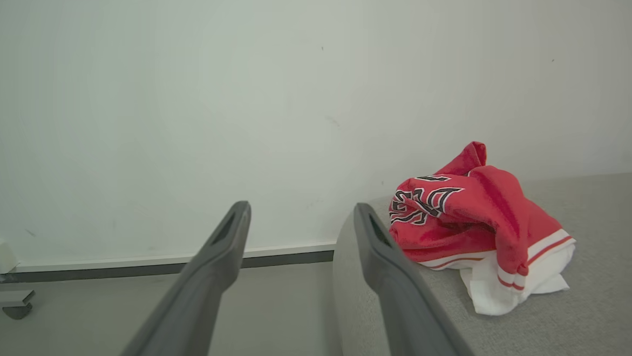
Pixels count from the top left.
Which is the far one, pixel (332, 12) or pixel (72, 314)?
pixel (72, 314)
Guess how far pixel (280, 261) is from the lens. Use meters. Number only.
0.805
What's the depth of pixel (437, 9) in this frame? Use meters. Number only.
0.577
